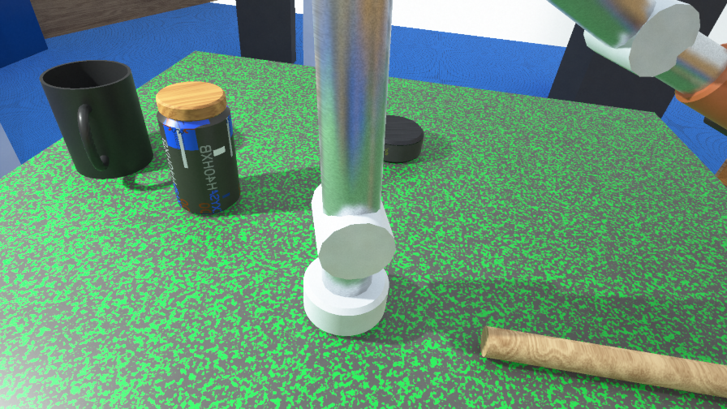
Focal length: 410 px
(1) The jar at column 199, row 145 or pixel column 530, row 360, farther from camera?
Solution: the jar at column 199, row 145
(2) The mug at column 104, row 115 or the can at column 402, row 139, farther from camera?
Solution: the can
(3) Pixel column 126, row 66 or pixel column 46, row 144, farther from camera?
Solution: pixel column 46, row 144
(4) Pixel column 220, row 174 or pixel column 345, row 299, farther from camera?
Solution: pixel column 220, row 174
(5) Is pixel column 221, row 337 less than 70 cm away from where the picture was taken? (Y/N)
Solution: Y
